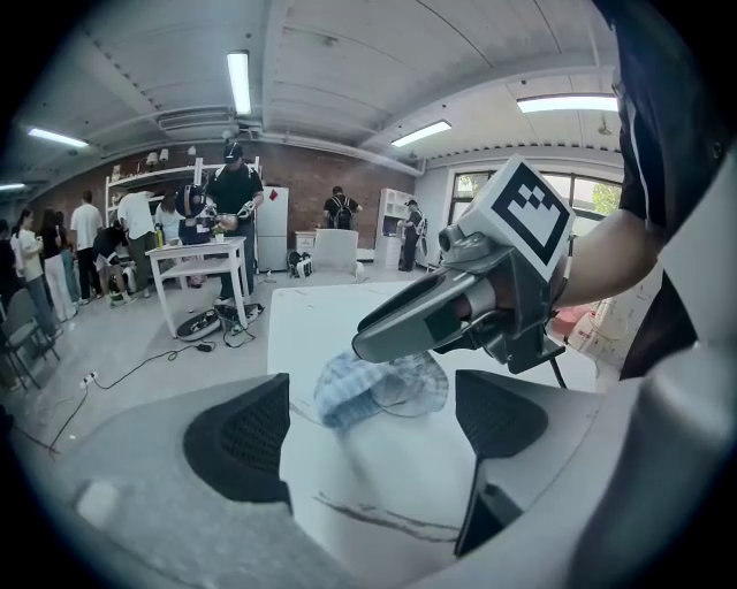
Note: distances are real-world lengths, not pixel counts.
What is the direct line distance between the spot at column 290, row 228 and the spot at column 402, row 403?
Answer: 387 centimeters
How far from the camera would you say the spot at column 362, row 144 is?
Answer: 303 centimeters
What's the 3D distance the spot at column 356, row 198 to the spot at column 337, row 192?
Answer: 99 centimeters
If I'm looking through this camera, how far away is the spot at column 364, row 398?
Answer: 20 centimeters
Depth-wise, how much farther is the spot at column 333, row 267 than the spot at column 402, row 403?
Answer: 160 centimeters
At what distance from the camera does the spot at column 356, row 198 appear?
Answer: 381 centimeters
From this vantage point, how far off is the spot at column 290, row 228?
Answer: 335 centimeters
